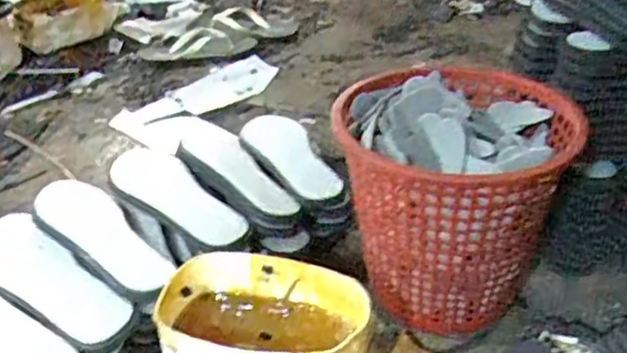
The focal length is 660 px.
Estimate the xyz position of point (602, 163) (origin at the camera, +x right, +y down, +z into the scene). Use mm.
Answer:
(339, -15, 768)

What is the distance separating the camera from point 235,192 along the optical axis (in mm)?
825

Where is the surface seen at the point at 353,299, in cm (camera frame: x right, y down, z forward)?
(4.1, 12.5, 66.7)

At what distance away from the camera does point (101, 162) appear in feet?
3.64

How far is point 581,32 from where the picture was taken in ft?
2.37

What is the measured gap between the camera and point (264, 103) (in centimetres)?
126.5

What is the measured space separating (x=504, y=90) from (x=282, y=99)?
56.9 cm

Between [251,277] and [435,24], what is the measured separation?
40.76 inches

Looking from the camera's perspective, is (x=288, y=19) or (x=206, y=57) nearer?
(x=206, y=57)

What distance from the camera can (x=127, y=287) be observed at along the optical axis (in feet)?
2.26

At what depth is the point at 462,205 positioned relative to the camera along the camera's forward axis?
628 millimetres

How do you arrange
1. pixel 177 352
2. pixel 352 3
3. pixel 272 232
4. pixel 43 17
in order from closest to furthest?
pixel 177 352 < pixel 272 232 < pixel 43 17 < pixel 352 3

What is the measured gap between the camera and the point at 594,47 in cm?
71.5

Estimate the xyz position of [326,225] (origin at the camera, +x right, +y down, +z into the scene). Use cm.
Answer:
(1.7, 6.5, 86.8)

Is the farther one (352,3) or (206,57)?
(352,3)

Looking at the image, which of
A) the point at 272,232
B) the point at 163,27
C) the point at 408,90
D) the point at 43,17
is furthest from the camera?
the point at 163,27

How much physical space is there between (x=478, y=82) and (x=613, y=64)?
5.76 inches

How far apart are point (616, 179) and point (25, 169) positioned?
0.88 metres

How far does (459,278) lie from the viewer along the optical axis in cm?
70.5

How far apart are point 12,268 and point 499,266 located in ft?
1.72

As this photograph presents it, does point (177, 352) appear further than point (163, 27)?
No

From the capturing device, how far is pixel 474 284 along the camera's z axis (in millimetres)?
714

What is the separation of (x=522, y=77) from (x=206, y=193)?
407 millimetres
